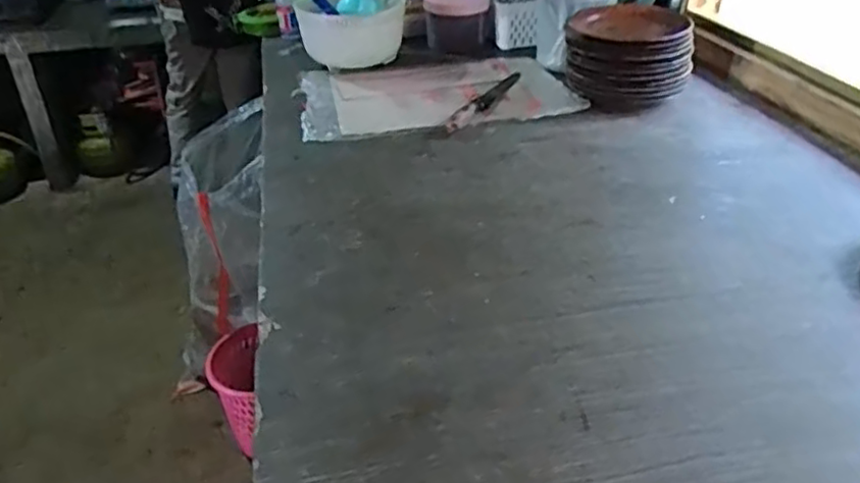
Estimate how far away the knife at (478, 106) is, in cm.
110.8
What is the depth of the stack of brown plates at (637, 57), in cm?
108.9
